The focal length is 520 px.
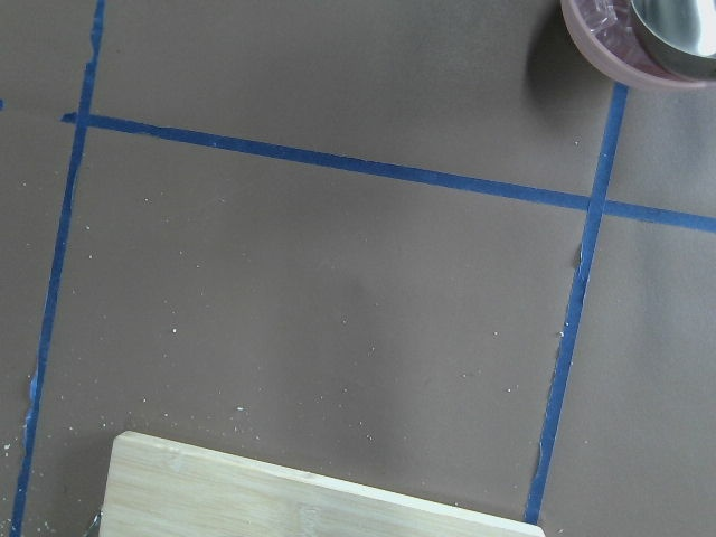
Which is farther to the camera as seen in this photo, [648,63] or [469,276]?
[469,276]

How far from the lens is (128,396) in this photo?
0.416 metres

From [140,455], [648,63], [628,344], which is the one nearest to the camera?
[648,63]

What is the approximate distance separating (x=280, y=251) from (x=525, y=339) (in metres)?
0.194

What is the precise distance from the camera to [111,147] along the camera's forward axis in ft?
1.352

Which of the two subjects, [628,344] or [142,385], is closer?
[628,344]

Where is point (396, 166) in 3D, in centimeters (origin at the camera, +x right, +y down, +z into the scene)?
(2.8, -7.5, 38.6)

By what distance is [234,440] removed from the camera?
406 millimetres

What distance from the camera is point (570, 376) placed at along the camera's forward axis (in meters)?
0.375

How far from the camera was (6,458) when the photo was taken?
1.409 feet

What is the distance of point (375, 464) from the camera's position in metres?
0.394

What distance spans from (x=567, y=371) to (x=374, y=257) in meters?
0.163

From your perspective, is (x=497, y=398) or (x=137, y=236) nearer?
(x=497, y=398)

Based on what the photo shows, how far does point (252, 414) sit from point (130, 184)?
206 millimetres

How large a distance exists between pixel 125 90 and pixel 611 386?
0.432 meters

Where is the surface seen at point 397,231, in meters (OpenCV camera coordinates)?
(0.029, -0.027, 0.387)

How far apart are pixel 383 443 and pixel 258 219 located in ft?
0.642

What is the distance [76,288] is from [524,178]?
36.0 cm

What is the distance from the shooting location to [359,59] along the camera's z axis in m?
0.387

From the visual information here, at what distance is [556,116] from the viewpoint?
37.2cm

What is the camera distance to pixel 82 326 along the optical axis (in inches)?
16.49

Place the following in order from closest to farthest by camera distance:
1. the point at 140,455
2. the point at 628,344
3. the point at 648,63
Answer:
the point at 648,63
the point at 628,344
the point at 140,455

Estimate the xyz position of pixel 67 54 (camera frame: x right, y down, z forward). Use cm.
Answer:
(-23.5, -17.1, 41.4)
